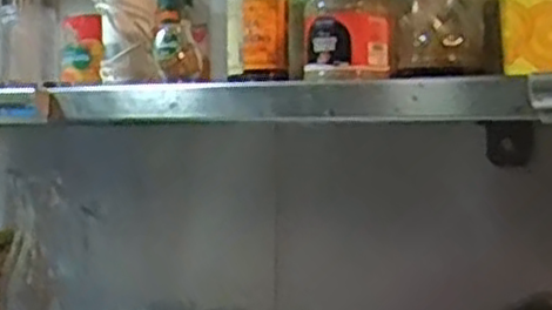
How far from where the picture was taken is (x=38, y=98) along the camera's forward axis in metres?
0.903

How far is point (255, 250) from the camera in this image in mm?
1155

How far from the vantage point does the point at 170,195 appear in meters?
1.212

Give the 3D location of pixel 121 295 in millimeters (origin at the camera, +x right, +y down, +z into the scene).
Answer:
(-208, 189, 1192)

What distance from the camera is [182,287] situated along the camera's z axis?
4.108ft

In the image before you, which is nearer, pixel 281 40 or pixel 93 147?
pixel 281 40

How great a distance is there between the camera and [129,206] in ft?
4.109

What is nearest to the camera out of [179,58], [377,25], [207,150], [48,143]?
[377,25]

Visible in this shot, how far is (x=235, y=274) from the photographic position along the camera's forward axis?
3.900ft

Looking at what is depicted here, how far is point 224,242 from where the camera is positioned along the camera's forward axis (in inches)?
46.43

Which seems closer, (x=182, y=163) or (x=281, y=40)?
(x=281, y=40)

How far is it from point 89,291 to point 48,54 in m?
0.367

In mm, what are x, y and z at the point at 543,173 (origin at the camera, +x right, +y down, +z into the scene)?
(304, 21, 998)

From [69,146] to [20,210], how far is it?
0.131 m

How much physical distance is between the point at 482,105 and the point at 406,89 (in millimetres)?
62

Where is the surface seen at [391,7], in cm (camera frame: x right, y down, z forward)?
(10.9, -13.8, 82.0)

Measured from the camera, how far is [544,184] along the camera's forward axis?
3.336 feet

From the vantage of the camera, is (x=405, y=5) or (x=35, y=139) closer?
(x=405, y=5)

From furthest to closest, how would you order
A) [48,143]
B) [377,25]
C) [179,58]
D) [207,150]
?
[48,143] > [207,150] > [179,58] > [377,25]

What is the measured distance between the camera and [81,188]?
4.166 feet

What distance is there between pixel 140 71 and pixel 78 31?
8.15 inches

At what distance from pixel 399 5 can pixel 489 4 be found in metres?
0.083

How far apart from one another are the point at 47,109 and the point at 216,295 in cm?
43.3
